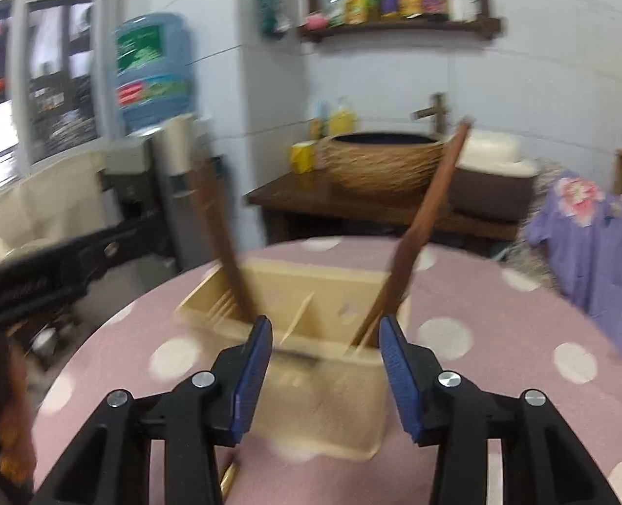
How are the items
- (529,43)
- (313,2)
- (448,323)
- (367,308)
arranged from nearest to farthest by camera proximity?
(367,308) → (448,323) → (529,43) → (313,2)

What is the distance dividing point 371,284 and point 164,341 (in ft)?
1.043

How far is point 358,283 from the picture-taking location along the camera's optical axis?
20.3 cm

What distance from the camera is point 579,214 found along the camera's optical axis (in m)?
0.464

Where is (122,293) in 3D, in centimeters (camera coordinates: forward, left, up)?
(106.4, 78.3, -17.2)

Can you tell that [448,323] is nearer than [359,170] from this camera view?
Yes

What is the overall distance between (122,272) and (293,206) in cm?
78.7

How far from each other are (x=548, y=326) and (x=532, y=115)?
0.873 meters

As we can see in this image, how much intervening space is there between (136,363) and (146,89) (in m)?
0.805

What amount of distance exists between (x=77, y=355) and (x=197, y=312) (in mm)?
333

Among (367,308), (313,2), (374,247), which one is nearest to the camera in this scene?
(367,308)

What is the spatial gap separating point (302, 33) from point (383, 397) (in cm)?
124.9

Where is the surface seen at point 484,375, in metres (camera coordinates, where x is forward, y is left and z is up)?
(0.271, -0.190, -0.138)

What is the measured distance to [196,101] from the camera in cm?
91.6

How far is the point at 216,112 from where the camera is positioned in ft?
2.960

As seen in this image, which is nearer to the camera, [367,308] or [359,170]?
[367,308]

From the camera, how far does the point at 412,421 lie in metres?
0.066

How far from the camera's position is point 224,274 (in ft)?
0.739

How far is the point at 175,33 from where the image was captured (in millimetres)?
708

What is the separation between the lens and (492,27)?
0.648 meters

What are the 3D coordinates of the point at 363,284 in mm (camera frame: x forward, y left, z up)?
(201, -36, -22)

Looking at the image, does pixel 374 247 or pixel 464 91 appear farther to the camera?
pixel 464 91

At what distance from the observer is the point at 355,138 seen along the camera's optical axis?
0.983m
